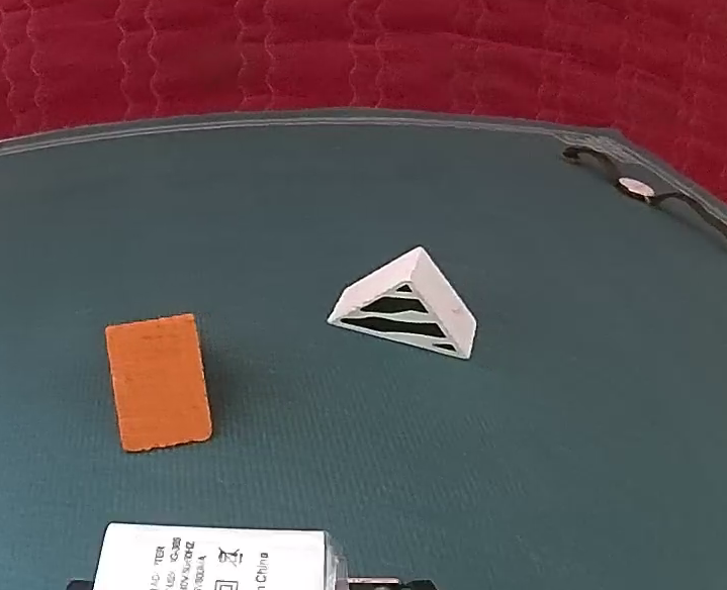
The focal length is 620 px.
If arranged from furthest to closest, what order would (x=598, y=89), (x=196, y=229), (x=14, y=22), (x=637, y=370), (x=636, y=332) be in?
(x=598, y=89) → (x=14, y=22) → (x=196, y=229) → (x=636, y=332) → (x=637, y=370)

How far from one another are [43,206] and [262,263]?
0.150m

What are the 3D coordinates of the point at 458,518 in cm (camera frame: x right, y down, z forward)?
(2.9, 6.4, 17.2)

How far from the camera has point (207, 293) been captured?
0.261 metres

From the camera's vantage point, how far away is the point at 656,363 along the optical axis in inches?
10.22

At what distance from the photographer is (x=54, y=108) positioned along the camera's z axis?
1.518 feet

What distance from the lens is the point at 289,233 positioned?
316mm

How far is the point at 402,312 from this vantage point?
0.236 meters

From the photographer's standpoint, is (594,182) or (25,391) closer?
(25,391)

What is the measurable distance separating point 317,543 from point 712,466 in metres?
0.177

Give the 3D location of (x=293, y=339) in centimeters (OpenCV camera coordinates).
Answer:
(-2.7, 1.7, 23.8)

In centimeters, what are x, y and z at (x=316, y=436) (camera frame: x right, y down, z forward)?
(-1.5, 4.5, 19.4)

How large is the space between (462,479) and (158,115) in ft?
1.403

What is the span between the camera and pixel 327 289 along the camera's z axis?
0.897 feet

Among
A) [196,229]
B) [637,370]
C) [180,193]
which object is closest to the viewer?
[637,370]

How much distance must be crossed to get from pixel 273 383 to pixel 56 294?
11.5 centimetres

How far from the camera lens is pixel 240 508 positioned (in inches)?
6.52

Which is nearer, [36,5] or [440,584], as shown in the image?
[440,584]

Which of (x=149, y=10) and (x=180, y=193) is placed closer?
(x=180, y=193)

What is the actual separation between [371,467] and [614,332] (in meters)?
0.150

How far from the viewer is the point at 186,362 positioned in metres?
0.188

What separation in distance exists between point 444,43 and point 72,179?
352 millimetres

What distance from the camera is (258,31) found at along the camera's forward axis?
49.4 cm
